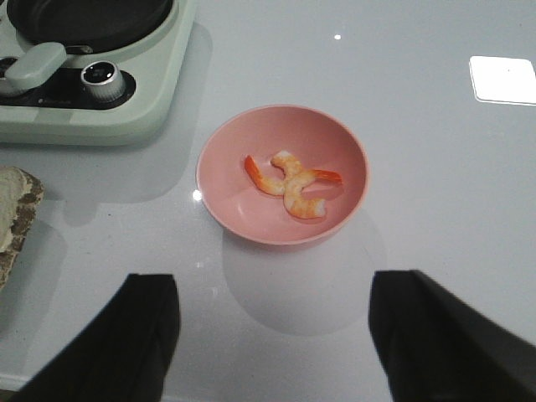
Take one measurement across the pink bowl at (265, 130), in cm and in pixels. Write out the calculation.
Actual size ≈ 13.1 cm
Edges: (197, 175), (368, 175)
Size in the image = 368 - 197 = 171 px
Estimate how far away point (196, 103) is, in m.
0.445
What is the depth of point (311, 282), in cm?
33.2
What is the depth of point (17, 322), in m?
0.321
